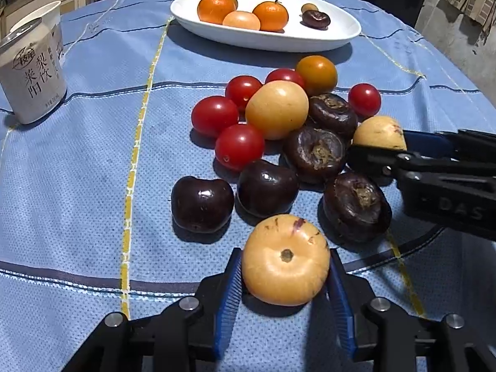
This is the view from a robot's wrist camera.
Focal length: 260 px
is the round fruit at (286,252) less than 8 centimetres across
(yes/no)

yes

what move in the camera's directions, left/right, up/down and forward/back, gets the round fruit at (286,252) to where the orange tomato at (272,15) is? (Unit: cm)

left: 1.4 centimetres, up: 23.6 centimetres, forward: 14.3 centimetres

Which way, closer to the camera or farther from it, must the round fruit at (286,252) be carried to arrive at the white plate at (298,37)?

farther

